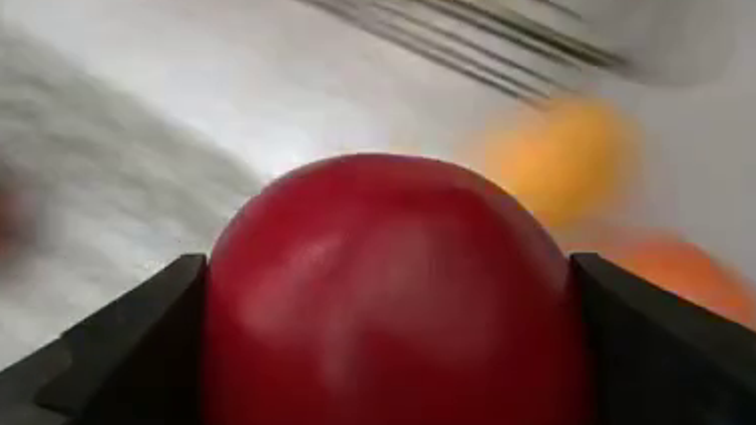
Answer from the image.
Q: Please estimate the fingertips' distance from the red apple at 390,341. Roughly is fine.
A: Roughly 3 centimetres
